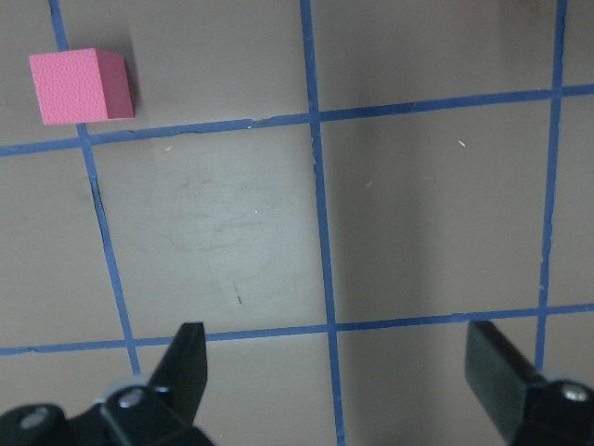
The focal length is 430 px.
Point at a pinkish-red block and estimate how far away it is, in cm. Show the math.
Pixel: (81, 84)
Endpoints: (77, 50), (85, 122)
Apparent span = √((85 - 77)² + (122 - 50)²) = 72 px
Real span ≈ 5.9 cm
Depth = focal length · real span / apparent span = 430 · 5.9 / 72 = 35.2 cm
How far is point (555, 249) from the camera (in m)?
0.464
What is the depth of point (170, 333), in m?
0.501
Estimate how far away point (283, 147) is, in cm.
43.9
